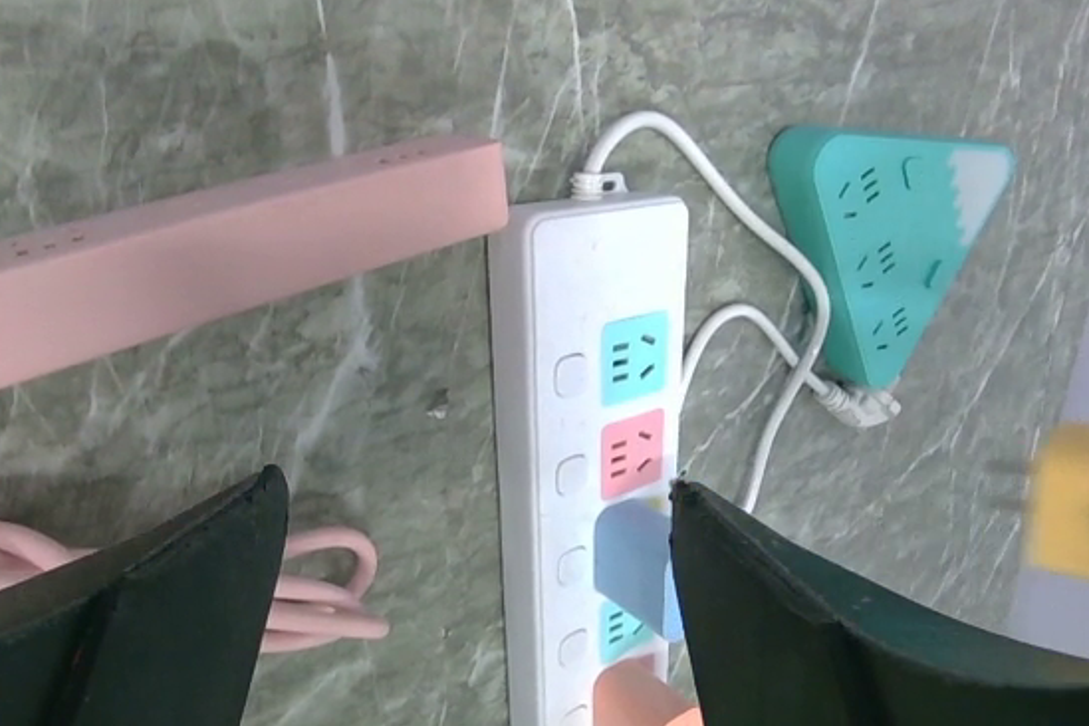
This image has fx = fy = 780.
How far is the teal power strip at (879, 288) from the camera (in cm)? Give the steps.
Physical size ≈ 13.0 cm
Endpoints: (871, 386), (893, 135)
Size in pixels = √((893 − 871)² + (386 − 135)²) = 252 px
Depth = focal length × physical size / size in pixels = 780 × 13.0 / 252 = 40.2 cm
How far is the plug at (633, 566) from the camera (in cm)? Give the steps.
Physical size ≈ 4.7 cm
Endpoints: (626, 503), (640, 619)
Size in pixels = √((640 − 626)² + (619 − 503)²) = 117 px
Depth = focal length × physical size / size in pixels = 780 × 4.7 / 117 = 31.3 cm
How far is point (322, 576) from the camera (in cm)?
29.1
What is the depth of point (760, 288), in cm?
38.7
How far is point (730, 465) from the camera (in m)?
0.413
